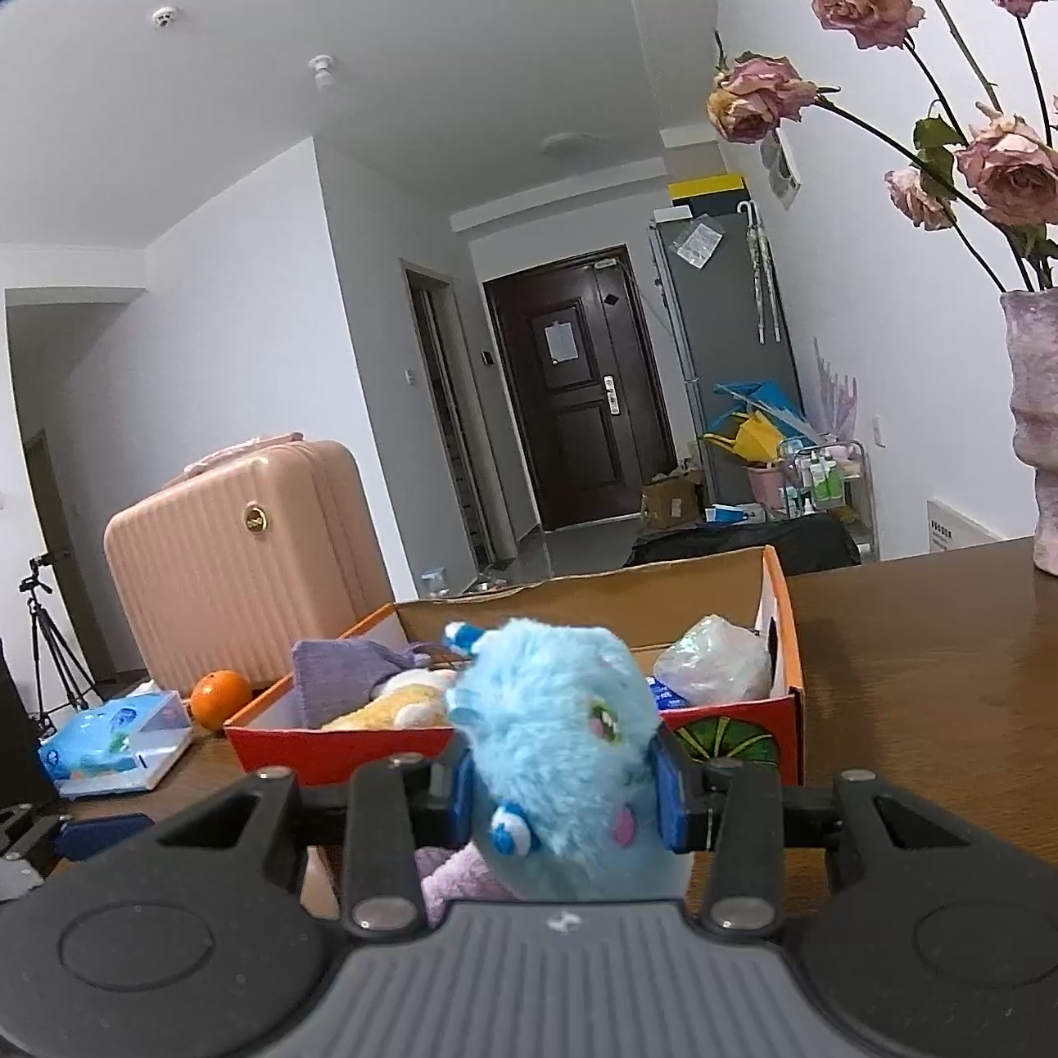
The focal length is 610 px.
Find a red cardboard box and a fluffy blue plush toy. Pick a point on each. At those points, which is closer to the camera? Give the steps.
Red cardboard box: at (648, 608), depth ~ 46.6 cm
Fluffy blue plush toy: at (553, 711), depth ~ 11.1 cm
Depths: 11.1 < 46.6
Closer: fluffy blue plush toy
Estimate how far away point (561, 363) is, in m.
4.522
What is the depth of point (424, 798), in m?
0.096
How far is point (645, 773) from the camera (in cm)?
11.3
